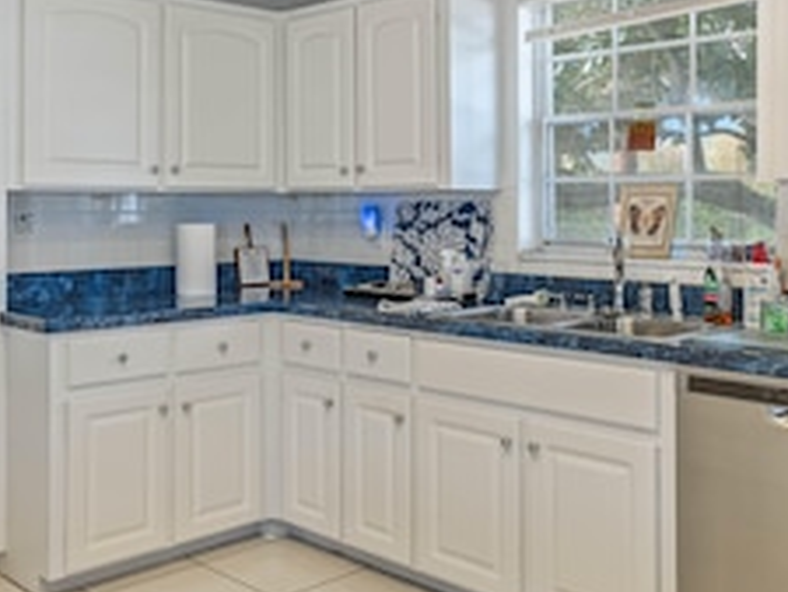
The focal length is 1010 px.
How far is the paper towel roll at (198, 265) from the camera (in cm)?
413.3
